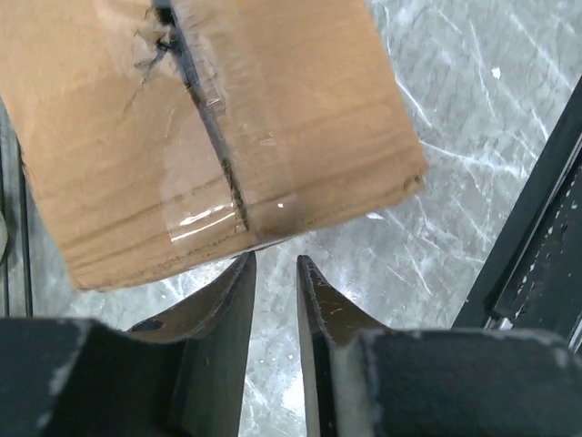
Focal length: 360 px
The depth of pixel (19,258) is twelve inches.
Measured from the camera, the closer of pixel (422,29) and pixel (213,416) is pixel (213,416).
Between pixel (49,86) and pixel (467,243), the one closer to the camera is pixel (49,86).
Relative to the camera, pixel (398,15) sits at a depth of thirteen inches.
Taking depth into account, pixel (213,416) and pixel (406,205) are eleven inches apart.
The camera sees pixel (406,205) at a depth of thirteen inches.
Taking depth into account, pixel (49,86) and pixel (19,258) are ten inches apart.
